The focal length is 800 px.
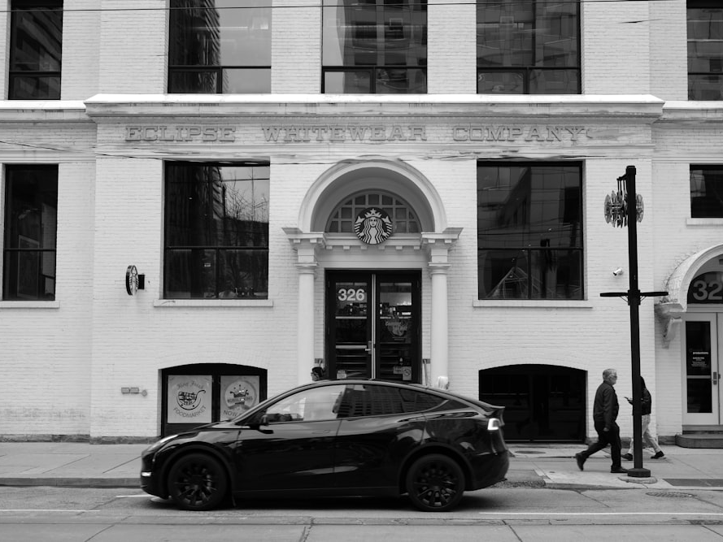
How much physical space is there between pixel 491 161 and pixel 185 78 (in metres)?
6.54

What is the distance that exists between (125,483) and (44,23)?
10.4 metres

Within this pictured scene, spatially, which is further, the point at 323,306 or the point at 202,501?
the point at 323,306

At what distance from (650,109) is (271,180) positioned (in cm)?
757

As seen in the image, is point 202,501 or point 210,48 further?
point 210,48

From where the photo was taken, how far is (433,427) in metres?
9.54

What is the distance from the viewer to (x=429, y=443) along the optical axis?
31.0 feet

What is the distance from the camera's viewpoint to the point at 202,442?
9.59 m

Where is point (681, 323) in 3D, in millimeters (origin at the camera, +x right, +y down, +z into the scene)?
(6405, 1059, 15822)

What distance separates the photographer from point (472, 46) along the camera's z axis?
16066mm

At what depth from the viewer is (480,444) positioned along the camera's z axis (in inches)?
376

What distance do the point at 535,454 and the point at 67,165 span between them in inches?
430

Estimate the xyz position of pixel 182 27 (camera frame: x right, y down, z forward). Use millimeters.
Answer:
(-3717, -5072, 16629)

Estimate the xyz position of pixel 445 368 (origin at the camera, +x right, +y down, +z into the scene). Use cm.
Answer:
(158, 184, 1496)

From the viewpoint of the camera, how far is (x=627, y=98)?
15441mm

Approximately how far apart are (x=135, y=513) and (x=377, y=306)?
7621 millimetres

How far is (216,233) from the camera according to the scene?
16253mm

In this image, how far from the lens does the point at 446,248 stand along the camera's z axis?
15188 millimetres

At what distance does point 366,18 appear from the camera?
16564 mm

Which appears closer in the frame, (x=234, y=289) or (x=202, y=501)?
(x=202, y=501)

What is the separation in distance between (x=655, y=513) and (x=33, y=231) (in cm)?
1308
